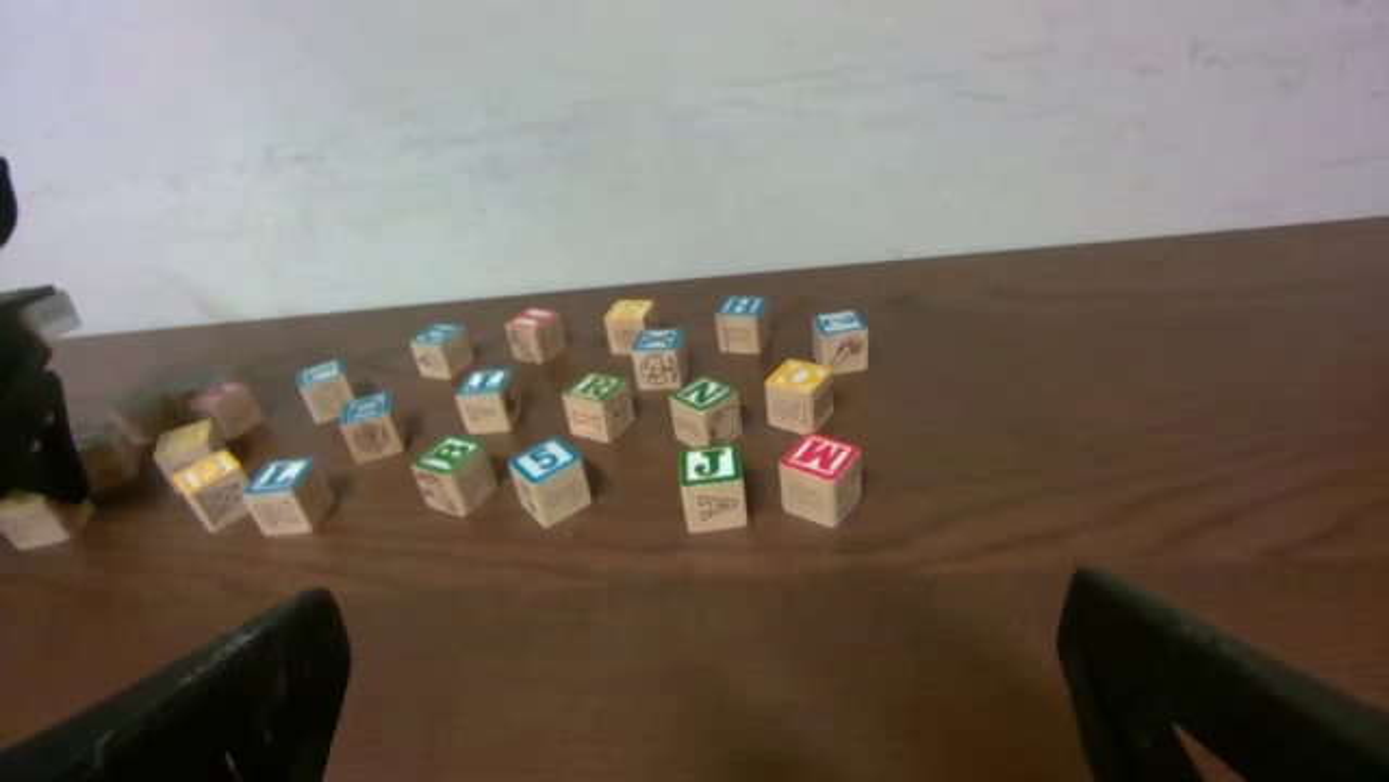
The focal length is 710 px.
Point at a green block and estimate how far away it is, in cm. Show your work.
Pixel: (710, 465)
Edges: (681, 469), (741, 461)
Size in the image = √((741 - 681)² + (469 - 461)²) = 61 px
True size ≈ 2.9 cm
Depth = focal length × true size / size in the image = 710 × 2.9 / 61 = 33.8 cm
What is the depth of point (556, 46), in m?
0.526
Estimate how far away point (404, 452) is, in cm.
44.3
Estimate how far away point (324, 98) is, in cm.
55.8
